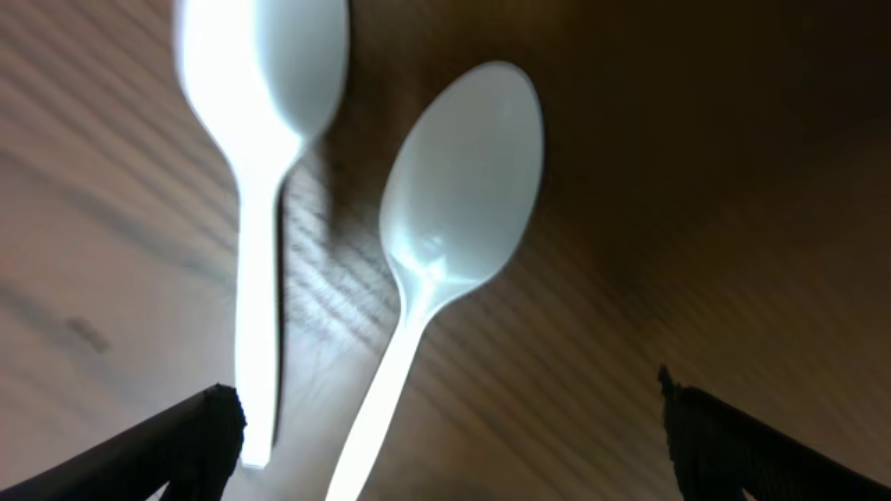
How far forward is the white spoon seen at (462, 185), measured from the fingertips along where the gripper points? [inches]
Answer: approximately 1.6 inches
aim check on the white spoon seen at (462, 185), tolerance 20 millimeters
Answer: no
